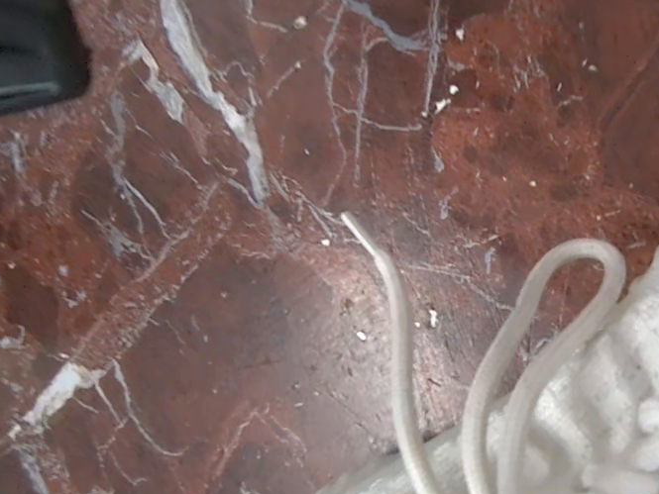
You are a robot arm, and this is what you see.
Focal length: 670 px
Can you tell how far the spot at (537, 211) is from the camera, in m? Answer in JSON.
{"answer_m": 0.184}

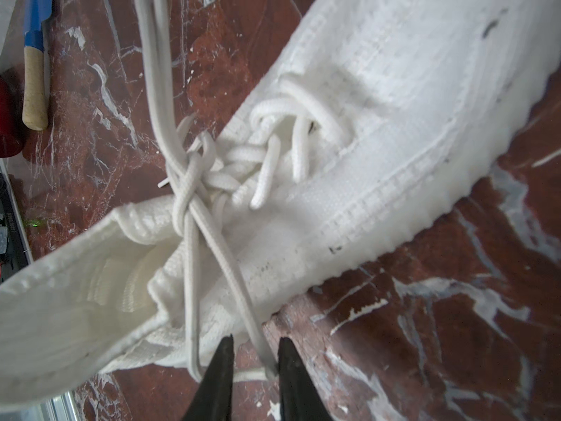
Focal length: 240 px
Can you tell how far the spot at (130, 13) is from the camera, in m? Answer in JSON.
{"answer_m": 0.198}

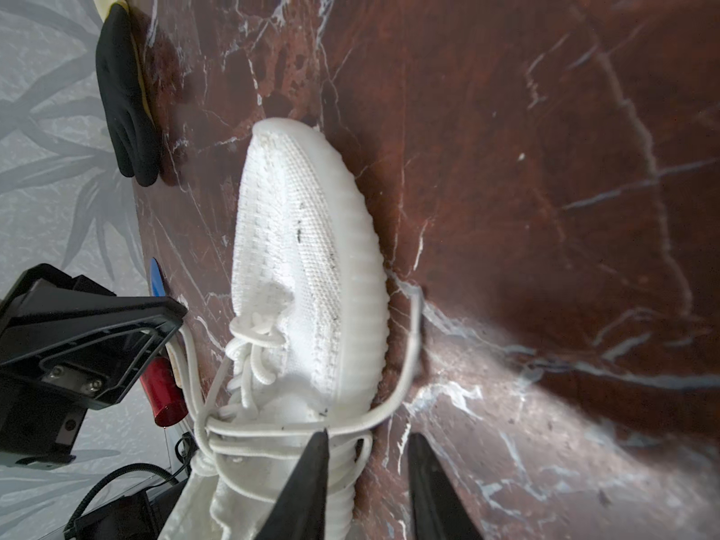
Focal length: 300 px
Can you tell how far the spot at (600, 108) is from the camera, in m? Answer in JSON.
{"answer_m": 0.077}

